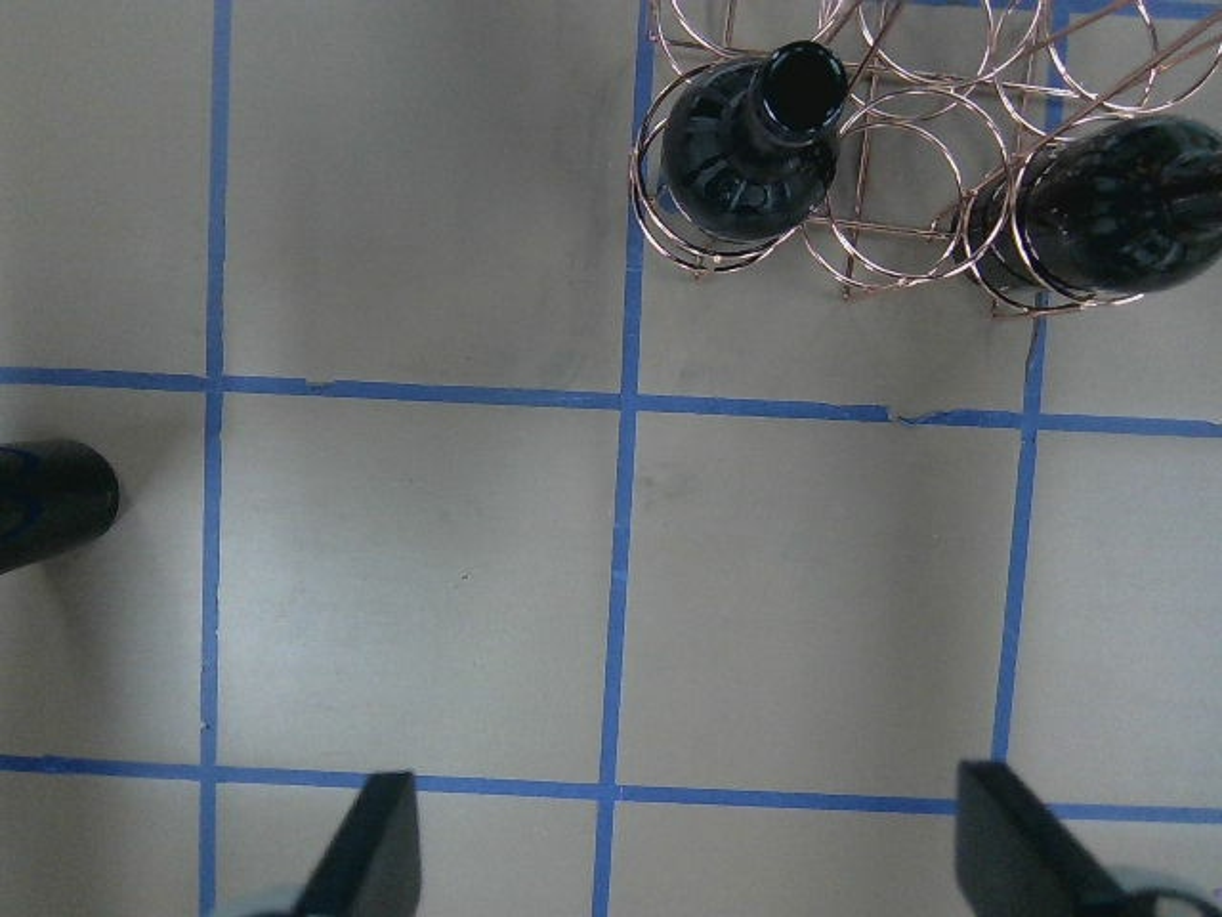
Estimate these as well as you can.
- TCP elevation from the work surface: 36.8 centimetres
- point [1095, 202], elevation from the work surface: 15.2 centimetres
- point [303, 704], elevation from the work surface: 0.0 centimetres
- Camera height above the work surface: 52.2 centimetres
